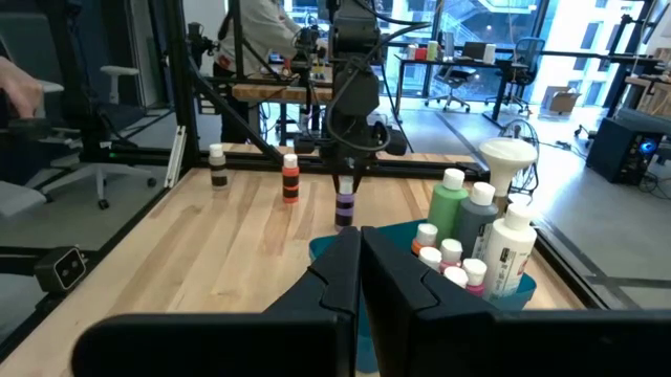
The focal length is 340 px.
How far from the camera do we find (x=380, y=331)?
8.2 centimetres

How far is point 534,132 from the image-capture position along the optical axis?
3452 millimetres

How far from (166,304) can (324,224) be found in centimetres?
29.7

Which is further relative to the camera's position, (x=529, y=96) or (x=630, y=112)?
(x=529, y=96)

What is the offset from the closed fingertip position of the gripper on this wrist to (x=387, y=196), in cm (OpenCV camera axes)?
(11.0, 0.1, 65.3)

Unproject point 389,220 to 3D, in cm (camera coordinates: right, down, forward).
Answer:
(11.0, 6.5, 67.1)

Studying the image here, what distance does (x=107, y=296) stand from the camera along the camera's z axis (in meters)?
0.455

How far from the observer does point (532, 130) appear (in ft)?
11.424

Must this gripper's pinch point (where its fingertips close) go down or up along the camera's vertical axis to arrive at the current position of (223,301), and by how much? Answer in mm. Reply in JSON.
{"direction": "down", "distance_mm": 136}

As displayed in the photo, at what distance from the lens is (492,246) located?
1.352 feet

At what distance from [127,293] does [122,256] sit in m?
0.092

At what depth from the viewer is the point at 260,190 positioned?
756 mm

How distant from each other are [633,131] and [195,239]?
326.4 centimetres

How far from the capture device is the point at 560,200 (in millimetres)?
2468

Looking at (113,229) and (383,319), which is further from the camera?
(113,229)

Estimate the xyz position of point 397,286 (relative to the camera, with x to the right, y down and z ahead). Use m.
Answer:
(0.013, 0.020, 0.068)

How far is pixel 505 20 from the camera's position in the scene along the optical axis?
406.6cm

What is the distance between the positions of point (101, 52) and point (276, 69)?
6.899 feet

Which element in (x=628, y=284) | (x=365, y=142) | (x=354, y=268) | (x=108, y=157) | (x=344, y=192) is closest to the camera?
(x=354, y=268)

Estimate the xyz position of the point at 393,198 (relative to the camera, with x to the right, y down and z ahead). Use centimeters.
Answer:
(13.3, 2.4, 75.3)

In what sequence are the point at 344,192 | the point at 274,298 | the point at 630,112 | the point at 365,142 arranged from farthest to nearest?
the point at 630,112, the point at 344,192, the point at 365,142, the point at 274,298

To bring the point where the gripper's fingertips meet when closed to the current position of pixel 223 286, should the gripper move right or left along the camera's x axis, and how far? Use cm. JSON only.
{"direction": "left", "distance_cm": 16.8}

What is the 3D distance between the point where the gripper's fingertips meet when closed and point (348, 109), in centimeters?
38.2

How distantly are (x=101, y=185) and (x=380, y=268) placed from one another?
2422 millimetres

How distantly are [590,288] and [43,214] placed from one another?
8.323 ft

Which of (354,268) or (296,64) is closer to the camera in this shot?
(354,268)

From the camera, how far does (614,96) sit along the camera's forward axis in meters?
3.357
